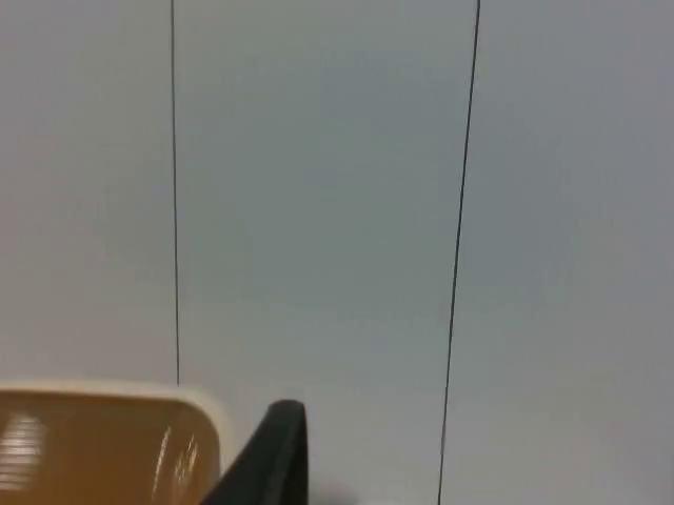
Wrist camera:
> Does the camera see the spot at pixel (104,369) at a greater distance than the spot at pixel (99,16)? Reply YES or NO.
YES
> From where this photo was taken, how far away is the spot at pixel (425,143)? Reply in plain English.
The camera is 82.3 centimetres from the spot at pixel (425,143).
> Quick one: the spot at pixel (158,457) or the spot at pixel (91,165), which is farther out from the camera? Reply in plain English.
The spot at pixel (91,165) is more distant.
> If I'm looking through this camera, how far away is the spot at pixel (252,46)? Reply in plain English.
About 81.6 centimetres.
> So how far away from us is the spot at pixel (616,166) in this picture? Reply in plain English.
Around 80.7 centimetres.
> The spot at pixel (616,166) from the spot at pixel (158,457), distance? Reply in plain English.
It's about 65.1 centimetres.
